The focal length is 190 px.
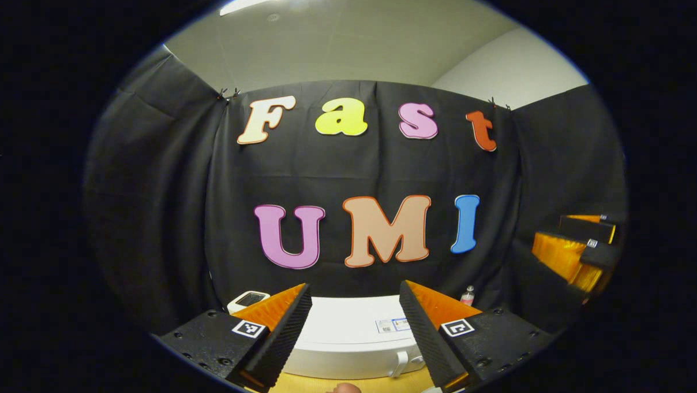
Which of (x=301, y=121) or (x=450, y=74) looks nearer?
(x=301, y=121)

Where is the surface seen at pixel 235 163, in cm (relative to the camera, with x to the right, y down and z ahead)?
(-53.2, -17.9, 74.2)

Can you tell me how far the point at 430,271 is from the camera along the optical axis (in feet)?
2.18

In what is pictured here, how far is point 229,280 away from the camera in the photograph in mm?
631

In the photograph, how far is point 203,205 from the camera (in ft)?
2.19

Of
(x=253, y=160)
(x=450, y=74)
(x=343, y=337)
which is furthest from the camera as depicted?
(x=450, y=74)

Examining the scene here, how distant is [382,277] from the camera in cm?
65.5

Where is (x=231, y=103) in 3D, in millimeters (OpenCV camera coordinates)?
(-727, -653, 827)

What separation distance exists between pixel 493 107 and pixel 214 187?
1.64m

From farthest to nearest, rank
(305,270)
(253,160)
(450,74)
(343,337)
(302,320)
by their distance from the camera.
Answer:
(450,74), (253,160), (305,270), (343,337), (302,320)

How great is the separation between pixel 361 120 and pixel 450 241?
0.72m

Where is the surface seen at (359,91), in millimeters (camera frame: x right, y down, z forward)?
(50, -623, 817)

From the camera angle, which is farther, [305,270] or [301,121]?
[301,121]

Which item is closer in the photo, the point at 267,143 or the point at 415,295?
the point at 415,295

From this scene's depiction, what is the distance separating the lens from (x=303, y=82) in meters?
0.86

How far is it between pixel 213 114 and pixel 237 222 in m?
0.73

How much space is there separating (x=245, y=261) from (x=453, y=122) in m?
1.22

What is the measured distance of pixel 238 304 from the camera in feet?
1.50

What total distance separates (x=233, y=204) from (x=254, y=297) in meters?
0.45

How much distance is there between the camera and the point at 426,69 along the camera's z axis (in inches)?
62.75

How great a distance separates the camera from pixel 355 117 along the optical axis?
777 mm

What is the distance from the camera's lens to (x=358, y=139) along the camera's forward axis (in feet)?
2.46

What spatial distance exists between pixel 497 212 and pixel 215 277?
1.39 m
